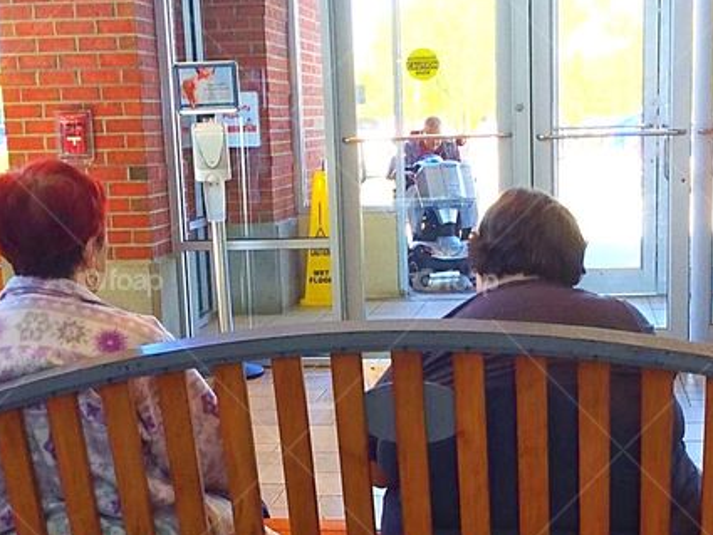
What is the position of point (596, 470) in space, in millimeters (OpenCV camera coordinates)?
(389, 329, 2037)

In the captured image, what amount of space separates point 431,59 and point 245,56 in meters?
1.25

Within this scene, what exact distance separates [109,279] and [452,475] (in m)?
4.78

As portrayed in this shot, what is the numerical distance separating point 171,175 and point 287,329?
5.20 meters

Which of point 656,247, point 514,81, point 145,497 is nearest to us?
point 145,497

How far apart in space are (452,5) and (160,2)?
5.13ft

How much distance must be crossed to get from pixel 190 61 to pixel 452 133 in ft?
5.13

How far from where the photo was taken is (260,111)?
25.0 ft

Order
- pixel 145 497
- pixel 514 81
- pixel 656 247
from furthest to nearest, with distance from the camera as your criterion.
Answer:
pixel 656 247
pixel 514 81
pixel 145 497

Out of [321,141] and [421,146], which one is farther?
[321,141]

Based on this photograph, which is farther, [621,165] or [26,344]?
[621,165]

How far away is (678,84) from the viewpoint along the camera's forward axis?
654 cm

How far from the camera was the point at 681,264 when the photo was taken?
6610 millimetres

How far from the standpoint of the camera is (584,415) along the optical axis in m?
2.01

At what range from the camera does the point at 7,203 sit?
8.15 feet

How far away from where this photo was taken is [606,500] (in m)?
2.05

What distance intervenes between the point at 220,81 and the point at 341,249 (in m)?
1.08

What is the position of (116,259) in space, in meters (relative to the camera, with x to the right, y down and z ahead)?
(-1.26, -0.04, 6.86)

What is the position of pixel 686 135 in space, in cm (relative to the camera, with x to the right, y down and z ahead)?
(170, -68, 655)

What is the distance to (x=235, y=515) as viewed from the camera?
2212 millimetres

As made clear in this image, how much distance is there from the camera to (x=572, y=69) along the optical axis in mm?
6973

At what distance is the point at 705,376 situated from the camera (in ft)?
6.43
